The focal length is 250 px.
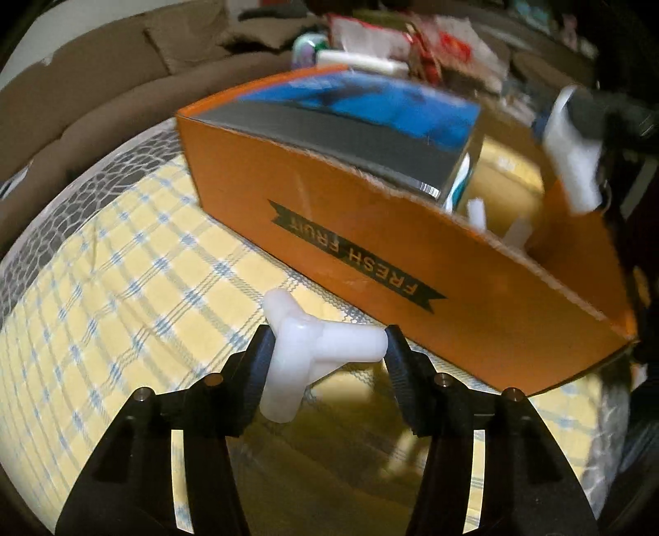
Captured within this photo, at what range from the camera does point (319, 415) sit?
115 mm

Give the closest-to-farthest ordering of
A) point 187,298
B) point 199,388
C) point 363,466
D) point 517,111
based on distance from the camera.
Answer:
point 199,388, point 363,466, point 187,298, point 517,111

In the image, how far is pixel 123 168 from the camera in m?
0.257

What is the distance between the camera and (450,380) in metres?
0.071

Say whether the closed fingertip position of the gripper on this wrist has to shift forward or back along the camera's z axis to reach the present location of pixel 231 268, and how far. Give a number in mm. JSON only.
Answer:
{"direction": "forward", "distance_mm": 38}

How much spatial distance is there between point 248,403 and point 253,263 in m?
0.114

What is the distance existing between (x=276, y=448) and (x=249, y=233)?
137 millimetres

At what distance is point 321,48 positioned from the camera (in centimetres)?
42.6

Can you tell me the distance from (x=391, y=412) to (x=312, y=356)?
58 mm

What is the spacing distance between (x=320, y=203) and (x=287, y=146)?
0.028m

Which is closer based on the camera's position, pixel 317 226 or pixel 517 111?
pixel 317 226

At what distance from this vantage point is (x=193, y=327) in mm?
139

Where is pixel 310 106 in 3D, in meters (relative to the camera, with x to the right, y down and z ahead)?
(-0.010, -0.095, 0.129)

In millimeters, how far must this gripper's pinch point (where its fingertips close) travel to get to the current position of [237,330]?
55

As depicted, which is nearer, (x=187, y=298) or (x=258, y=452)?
(x=258, y=452)

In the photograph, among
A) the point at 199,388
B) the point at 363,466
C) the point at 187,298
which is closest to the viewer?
the point at 199,388

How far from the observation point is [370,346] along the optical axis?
10.9cm

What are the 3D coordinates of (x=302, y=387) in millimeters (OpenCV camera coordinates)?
(-10, 50, 99)

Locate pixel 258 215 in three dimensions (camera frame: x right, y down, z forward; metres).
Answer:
(-0.042, -0.031, 0.148)

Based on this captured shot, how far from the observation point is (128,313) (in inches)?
5.38

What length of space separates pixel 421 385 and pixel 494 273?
4.5 cm

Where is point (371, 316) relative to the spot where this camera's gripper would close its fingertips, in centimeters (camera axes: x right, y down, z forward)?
(2.6, -0.6, 1.7)

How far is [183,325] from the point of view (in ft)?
0.457

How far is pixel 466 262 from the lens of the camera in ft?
0.260

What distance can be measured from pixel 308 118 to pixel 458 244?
9.6 centimetres

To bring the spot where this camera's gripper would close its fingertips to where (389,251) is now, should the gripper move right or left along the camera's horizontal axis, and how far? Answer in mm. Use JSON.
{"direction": "right", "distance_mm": 25}

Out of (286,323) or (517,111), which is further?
(517,111)
